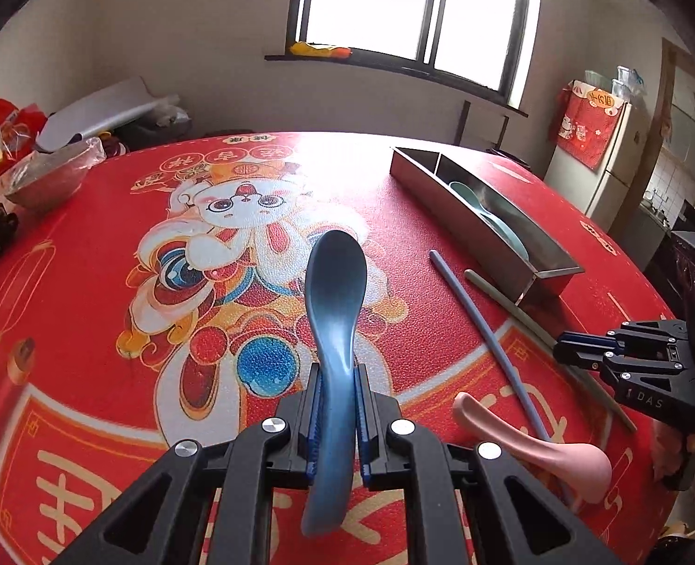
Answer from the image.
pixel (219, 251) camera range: 21.6 centimetres
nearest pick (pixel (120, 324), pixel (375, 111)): Pixel (120, 324)
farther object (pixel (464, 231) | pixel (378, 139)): Pixel (378, 139)
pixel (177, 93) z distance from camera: 84.1 centimetres
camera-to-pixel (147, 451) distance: 9.7 centimetres
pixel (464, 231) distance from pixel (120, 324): 30.1 centimetres
